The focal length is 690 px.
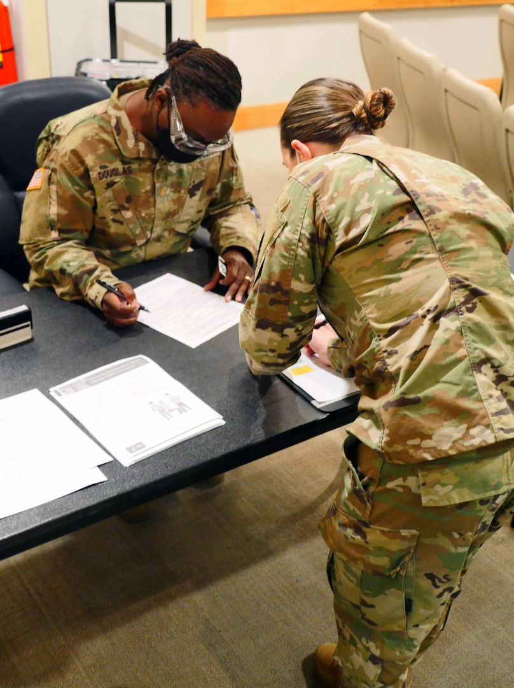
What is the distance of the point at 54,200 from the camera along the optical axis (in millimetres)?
1680

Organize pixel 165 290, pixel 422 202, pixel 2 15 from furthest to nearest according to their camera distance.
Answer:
1. pixel 2 15
2. pixel 165 290
3. pixel 422 202

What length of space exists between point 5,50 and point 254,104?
2.06 metres

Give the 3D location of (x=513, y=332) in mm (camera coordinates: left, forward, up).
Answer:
(-399, 1074, 17)

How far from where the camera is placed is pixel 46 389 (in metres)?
1.36

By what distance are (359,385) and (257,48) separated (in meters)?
4.40

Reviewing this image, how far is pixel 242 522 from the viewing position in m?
2.01

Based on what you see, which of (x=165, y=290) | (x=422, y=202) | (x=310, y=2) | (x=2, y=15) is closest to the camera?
(x=422, y=202)

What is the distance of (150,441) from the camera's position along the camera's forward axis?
48.9 inches

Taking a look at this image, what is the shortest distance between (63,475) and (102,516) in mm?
97

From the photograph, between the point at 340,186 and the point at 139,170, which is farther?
the point at 139,170

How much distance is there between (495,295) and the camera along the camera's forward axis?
1.04 m

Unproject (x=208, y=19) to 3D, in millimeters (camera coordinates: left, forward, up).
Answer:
(319, 4586, 2152)

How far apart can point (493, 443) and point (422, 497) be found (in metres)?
0.13

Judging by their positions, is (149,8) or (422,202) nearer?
(422,202)

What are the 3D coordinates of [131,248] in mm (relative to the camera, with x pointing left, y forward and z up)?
(337, 1852, 257)

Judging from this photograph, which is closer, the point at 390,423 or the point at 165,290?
the point at 390,423

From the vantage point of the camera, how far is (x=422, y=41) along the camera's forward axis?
5883 millimetres

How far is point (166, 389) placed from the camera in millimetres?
1380

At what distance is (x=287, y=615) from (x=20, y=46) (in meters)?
3.24

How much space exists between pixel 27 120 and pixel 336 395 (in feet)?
4.21

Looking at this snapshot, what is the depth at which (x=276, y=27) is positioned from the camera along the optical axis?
4980 mm

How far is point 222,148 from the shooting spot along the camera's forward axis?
5.51ft
